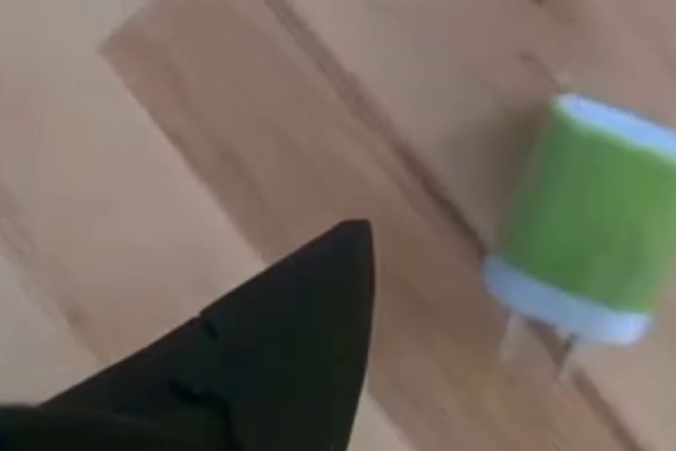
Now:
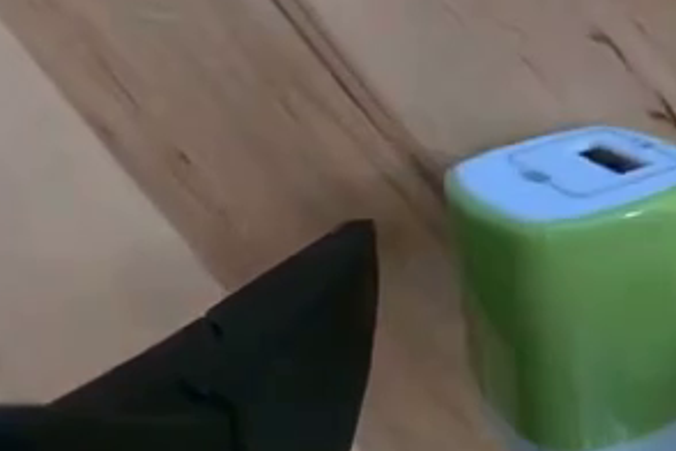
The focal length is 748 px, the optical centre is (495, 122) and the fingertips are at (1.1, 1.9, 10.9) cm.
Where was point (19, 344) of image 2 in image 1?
[104, 309]
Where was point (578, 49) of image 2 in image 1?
[509, 65]
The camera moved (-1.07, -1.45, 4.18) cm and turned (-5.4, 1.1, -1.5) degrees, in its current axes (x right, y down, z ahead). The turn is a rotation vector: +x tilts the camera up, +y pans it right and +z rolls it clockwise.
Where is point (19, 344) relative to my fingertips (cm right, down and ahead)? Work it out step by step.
Match in image 1: (104, 309)
Lens distortion: small
Corrected for the turn = (104, 309) rotated by (5.4, -1.1, 1.5) degrees = (89, 227)
Disparity in y = 227 - 344 = -117 px
Pixels from centre = 227 - 122 = 105 px
Depth = (focal length × move down - pixels from centre × move ahead) / disparity = (748 × (-1.45) - 105 × 4.18) / (-117) = (-1084.6 - 438.9) / (-117) = -1523.5 / (-117) = 13.0 cm
Right of the camera = (x - centre x) × depth / focal length = (19 - 495) × 13.0 / 748 = -8.3 cm
Down from the camera = (y - centre y) × depth / focal length = (344 - 122) × 13.0 / 748 = 3.9 cm
From the fingertips = (right, down, depth) - fingertips = (-8.3, 3.9, 13.0) - (1.1, 1.9, 10.9) = (-9.4, 2.0, 2.1) cm
If I closed now, would that point be between the fingertips? no
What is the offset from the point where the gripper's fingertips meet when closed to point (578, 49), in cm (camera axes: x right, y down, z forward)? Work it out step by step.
Match in image 1: (509, 65)
Lens distortion: small
Corrected for the turn = (509, 65) rotated by (5.4, -1.1, 1.5) degrees = (497, -6)
Disparity in x = 497 - 578 = -81 px
Pixels from centre = 497 - 495 = 2 px
Depth = (focal length × move right - pixels from centre × move ahead) / disparity = (748 × (-1.07) - 2 × 4.18) / (-81) = (-800.36 - 8.36) / (-81) = -808.72 / (-81) = 10.0 cm
Right of the camera = (x - centre x) × depth / focal length = (578 - 495) × 10.0 / 748 = 1.1 cm
Down from the camera = (y - centre y) × depth / focal length = (49 - 122) × 10.0 / 748 = -1.0 cm
From the fingertips = (right, down, depth) - fingertips = (1.1, -1.0, 10.0) - (1.1, 1.9, 10.9) = (0.0, -2.9, -0.9) cm
If I closed now, would that point be between the fingertips? no
